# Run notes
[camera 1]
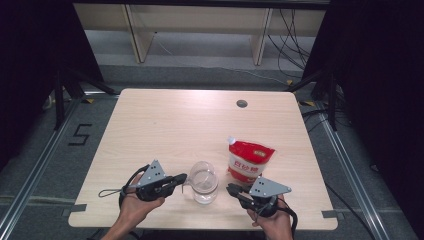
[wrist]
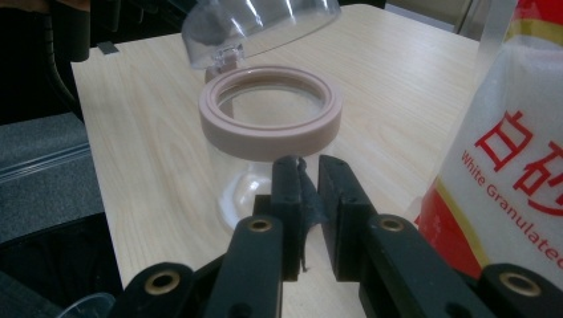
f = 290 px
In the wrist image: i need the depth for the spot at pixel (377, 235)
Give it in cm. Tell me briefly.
It's 6.5 cm away.
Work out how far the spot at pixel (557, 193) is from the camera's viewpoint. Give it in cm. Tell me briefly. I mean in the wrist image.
The depth is 8.9 cm.
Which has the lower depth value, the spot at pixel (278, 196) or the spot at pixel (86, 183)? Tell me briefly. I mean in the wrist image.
The nearer one is the spot at pixel (278, 196).
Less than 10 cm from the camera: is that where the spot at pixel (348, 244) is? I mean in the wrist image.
yes
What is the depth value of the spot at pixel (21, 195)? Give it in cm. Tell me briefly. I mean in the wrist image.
About 101.4 cm.
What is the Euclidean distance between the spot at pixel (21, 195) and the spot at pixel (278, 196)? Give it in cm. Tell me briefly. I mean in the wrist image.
Around 131.5 cm, point to point.
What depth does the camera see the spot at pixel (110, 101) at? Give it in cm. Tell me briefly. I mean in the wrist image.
About 32.8 cm.
